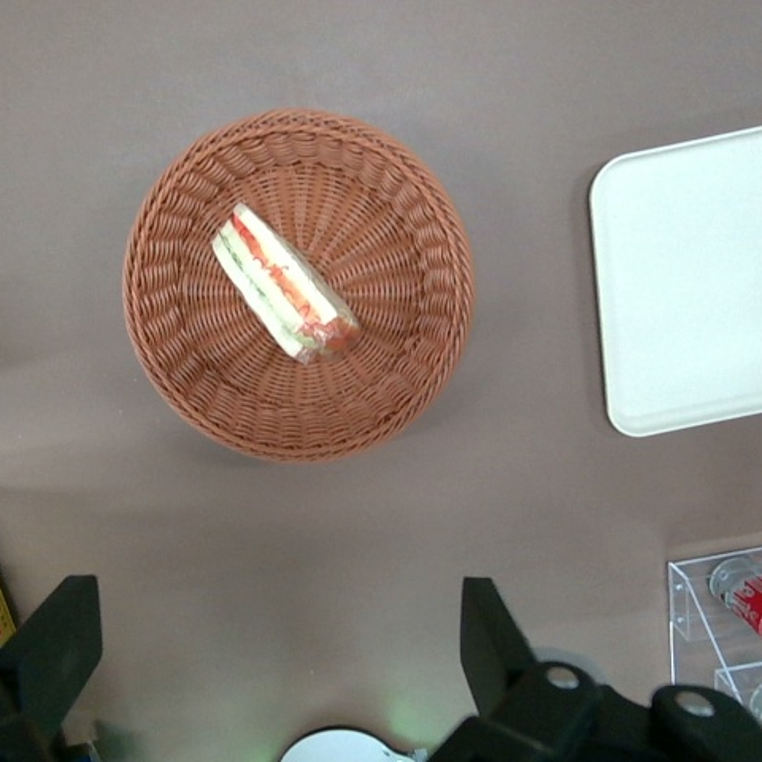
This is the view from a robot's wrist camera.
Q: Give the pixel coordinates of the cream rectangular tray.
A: column 724, row 270
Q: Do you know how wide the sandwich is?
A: Something like 2.1 inches.
